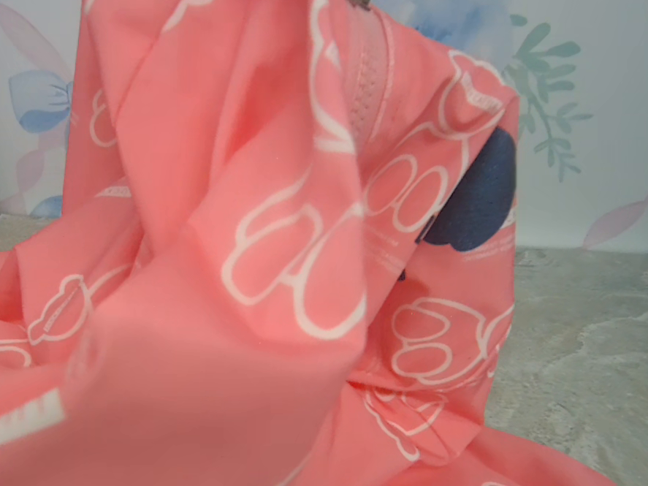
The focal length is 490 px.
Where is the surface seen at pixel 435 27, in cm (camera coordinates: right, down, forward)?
(7.8, -15.3, 45.5)

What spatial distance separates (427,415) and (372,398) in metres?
0.028

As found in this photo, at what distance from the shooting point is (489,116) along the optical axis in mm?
192

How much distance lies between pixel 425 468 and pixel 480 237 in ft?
0.336

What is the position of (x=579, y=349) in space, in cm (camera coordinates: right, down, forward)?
(15.8, 6.8, 36.6)

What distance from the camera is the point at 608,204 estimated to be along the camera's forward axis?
0.529 metres

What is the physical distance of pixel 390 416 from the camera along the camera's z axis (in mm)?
232

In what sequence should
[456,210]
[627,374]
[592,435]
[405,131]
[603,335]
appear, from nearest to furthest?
[405,131]
[456,210]
[592,435]
[627,374]
[603,335]

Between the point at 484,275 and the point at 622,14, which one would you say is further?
the point at 622,14

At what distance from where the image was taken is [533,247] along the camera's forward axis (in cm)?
49.0

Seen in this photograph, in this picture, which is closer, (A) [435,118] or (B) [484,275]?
(A) [435,118]

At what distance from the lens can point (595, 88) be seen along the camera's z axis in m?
0.488

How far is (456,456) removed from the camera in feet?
0.809

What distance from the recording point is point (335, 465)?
8.21 inches

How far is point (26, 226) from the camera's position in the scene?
411 mm

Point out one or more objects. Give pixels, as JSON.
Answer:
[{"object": "cloth", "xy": [183, 338]}]

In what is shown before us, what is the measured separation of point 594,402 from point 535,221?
233 millimetres

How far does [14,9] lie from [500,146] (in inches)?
16.19
